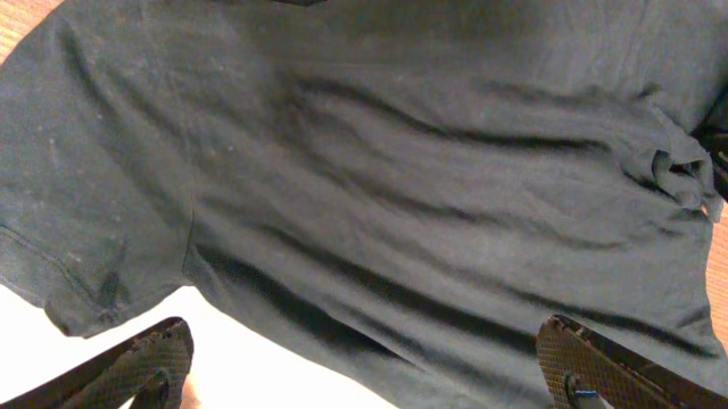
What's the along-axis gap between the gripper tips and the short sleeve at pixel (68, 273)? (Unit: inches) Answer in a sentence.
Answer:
Only counting the approach direction, the short sleeve at pixel (68, 273) is forward of the fingertip plane by 4.1 in.
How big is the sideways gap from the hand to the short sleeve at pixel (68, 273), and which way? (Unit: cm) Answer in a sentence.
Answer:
The side offset from the fingertips to the short sleeve at pixel (68, 273) works out to 17.5 cm to the left.
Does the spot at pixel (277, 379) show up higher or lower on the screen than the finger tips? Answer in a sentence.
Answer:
The spot at pixel (277, 379) is lower in the image.
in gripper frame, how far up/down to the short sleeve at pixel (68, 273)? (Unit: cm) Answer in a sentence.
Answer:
In gripper coordinates, the vertical correction needed to align with the short sleeve at pixel (68, 273) is 5.8 cm down.
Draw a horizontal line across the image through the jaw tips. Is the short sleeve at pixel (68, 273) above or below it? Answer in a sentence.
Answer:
The short sleeve at pixel (68, 273) appears above the jaw tips in the image.
